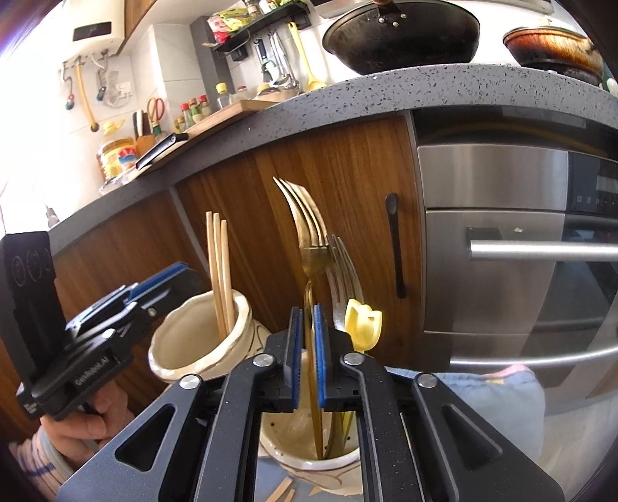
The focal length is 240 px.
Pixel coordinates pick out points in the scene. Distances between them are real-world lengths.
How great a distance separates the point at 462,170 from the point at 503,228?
0.088 metres

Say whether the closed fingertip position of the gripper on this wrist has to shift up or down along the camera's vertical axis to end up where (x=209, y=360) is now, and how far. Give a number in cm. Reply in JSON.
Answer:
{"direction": "down", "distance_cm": 1.9}

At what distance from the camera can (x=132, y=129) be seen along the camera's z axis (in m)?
0.650

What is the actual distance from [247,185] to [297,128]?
0.145 m

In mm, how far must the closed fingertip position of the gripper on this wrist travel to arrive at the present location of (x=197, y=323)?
100

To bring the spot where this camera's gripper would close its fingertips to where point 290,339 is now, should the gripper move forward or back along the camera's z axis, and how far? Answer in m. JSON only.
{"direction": "back", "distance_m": 0.040}

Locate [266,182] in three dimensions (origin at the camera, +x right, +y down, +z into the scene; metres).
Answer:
(-0.064, -0.107, 0.339)

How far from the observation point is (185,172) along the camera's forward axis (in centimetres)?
37.1

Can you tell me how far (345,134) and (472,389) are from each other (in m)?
0.311

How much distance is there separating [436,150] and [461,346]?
1.056ft

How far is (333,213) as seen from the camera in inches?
12.47

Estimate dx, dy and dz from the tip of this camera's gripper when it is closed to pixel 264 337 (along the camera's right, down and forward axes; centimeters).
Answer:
(-3.3, 2.1, 2.9)

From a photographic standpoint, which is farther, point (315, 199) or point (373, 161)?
point (315, 199)

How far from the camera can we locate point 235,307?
0.160 m

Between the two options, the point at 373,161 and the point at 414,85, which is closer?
the point at 414,85

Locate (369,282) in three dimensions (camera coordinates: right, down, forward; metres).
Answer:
(0.090, 0.041, 0.351)

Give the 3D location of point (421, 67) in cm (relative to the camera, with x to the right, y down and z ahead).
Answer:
(10.4, -17.4, 15.0)

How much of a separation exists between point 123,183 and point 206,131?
263 mm

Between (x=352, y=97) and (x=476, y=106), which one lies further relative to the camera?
(x=352, y=97)

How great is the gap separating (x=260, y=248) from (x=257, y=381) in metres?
0.363

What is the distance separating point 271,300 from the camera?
1.618 ft

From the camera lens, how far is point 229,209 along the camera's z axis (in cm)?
40.5

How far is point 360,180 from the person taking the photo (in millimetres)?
274

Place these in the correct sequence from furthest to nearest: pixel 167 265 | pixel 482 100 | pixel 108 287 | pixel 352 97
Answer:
pixel 167 265, pixel 108 287, pixel 352 97, pixel 482 100

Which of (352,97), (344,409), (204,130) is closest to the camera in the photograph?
(344,409)

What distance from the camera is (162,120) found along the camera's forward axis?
26.74 inches

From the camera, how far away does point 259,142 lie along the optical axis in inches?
10.82
